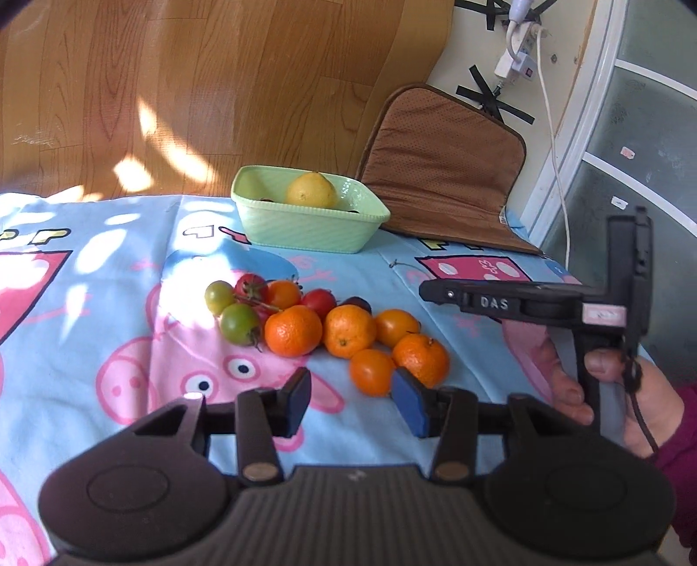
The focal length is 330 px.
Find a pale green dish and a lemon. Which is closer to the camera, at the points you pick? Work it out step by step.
Pale green dish: at (310, 217), depth ≈ 30.6 cm
Lemon: at (312, 190), depth ≈ 37.0 cm
Comparison: 30.6 < 37.0
Answer: pale green dish
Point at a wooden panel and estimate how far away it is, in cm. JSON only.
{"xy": [196, 87], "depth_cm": 33.2}
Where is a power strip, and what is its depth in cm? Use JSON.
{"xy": [519, 48], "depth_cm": 39.4}
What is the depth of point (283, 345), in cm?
20.0
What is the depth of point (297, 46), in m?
0.34
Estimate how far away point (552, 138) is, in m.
0.43
